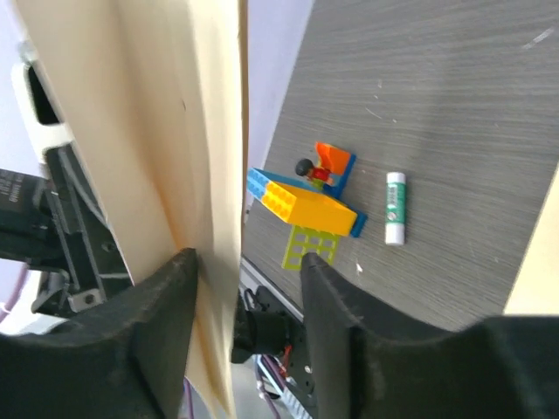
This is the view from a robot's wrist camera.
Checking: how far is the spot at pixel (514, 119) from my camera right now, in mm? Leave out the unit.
357
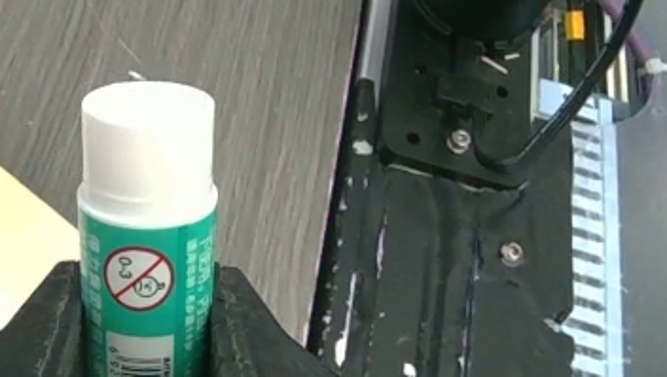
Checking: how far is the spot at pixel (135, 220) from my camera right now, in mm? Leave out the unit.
104
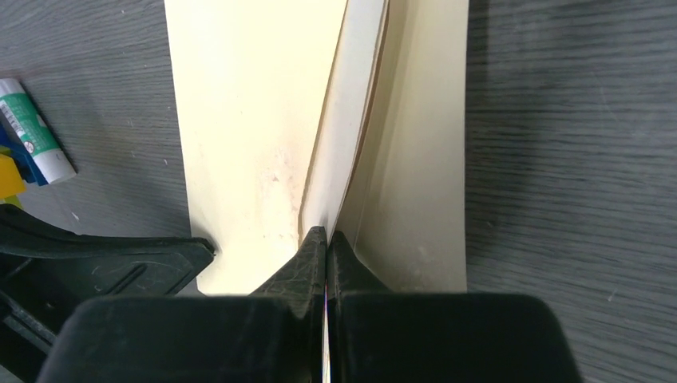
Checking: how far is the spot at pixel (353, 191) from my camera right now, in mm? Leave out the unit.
131
